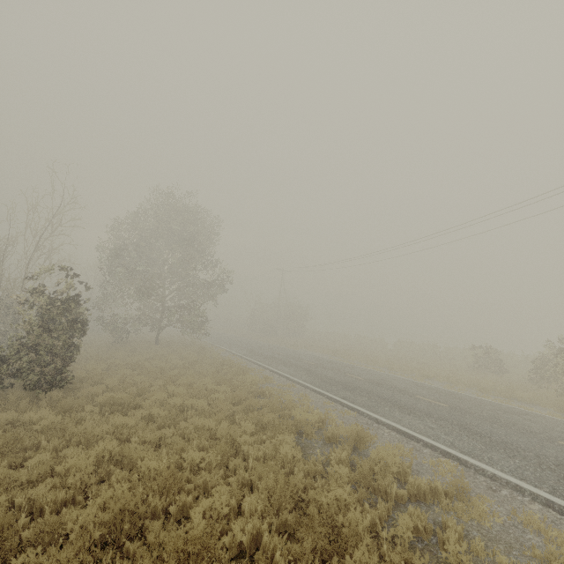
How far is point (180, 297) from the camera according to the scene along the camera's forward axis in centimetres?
2838

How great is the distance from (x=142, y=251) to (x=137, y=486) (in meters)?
21.9

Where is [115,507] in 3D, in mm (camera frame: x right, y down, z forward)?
(-2688, 3643, 4562)

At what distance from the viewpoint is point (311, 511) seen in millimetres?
4613

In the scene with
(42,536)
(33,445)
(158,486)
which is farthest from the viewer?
(33,445)

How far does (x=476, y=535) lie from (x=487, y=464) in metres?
2.84

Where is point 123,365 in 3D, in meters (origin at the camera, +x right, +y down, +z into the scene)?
(-9.39, 4.94, 16.73)

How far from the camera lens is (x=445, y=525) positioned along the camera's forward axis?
4969mm

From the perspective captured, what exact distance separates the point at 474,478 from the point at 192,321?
21219 millimetres

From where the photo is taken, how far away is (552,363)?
1681 cm

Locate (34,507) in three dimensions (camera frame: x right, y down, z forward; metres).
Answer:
(-4.28, 3.90, 4.88)

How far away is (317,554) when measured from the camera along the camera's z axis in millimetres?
4168

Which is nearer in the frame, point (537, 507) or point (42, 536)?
point (42, 536)

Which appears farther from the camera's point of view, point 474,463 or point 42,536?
point 474,463

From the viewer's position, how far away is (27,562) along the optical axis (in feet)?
12.3

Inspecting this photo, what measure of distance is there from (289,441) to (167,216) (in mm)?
21663

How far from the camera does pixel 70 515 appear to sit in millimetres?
4531

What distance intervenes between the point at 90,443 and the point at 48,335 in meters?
5.13

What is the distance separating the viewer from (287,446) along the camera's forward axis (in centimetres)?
687

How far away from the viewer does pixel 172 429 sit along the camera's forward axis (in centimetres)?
825

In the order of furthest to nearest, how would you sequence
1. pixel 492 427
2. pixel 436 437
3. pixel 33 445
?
pixel 492 427 > pixel 436 437 > pixel 33 445
